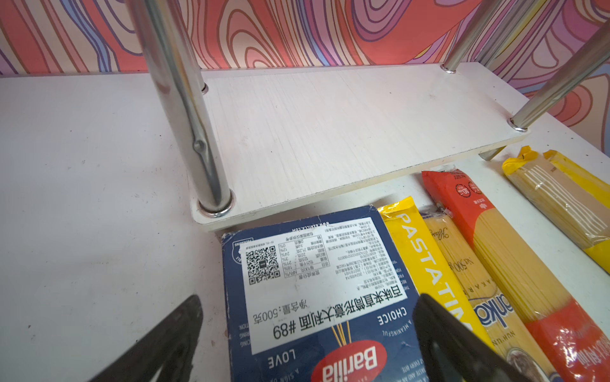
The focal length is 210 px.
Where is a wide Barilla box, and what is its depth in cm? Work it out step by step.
Location: (320, 291)
Endpoints: (226, 308), (416, 292)
Size in the image = √((416 - 226)² + (308 - 292)²) = 191 px
Real size ≈ 14.1 cm
Distance = focal length × real size / size in the image = 210 × 14.1 / 191 = 15.5 cm
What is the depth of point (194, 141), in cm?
12.1
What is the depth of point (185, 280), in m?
0.21
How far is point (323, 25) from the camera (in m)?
0.47
